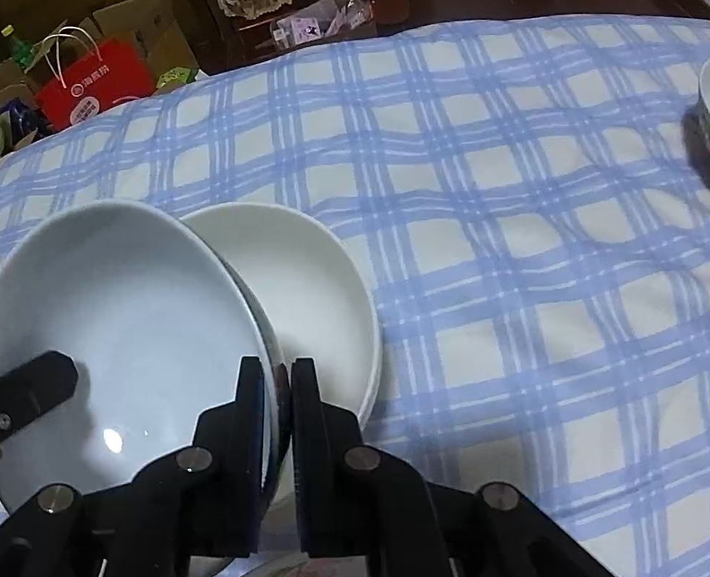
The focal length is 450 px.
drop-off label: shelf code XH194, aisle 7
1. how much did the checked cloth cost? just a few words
can't tell from a photo
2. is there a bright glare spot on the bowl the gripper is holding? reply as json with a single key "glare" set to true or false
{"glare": true}
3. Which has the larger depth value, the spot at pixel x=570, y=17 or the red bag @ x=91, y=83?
The red bag @ x=91, y=83 is further.
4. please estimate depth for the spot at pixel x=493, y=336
It's roughly 20.3 cm from the lens.
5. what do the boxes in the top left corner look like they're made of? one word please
cardboard
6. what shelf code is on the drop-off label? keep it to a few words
shelf code XH194
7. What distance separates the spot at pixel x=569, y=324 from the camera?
Estimated at 19.7 cm.
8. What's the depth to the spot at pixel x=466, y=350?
About 20.4 cm.
